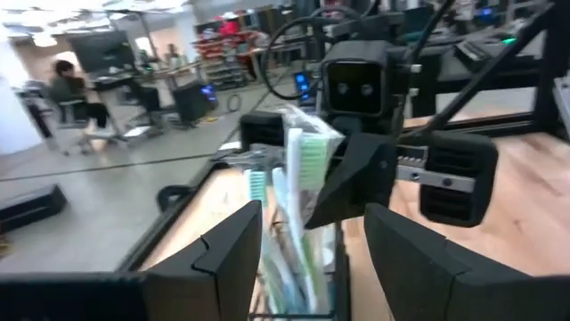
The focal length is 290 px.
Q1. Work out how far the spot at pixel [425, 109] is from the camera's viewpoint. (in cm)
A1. ~95.3 centimetres

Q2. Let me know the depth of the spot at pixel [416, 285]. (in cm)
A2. ~7.2 centimetres

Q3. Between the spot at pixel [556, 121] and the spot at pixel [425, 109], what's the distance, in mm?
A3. ~404 millimetres

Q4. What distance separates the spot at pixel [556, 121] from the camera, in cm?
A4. ~56.9 centimetres

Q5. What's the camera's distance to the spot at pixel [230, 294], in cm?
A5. ~6.9 centimetres

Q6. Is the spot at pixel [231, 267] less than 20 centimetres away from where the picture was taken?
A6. Yes

